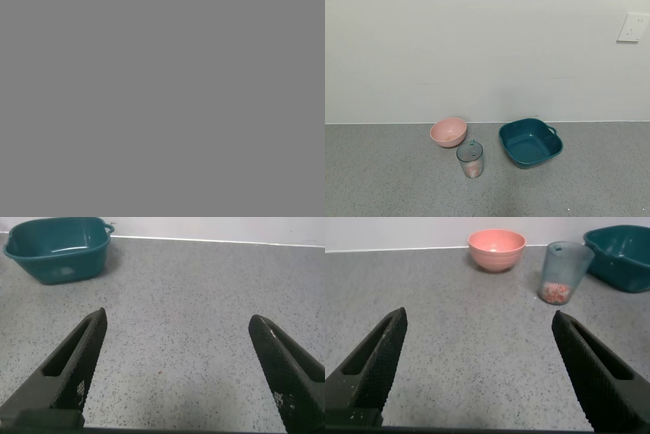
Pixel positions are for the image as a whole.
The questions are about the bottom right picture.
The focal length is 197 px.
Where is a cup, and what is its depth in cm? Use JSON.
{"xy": [563, 272], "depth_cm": 36.6}
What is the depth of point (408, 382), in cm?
30.2
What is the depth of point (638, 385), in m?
0.072
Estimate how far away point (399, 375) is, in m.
0.311
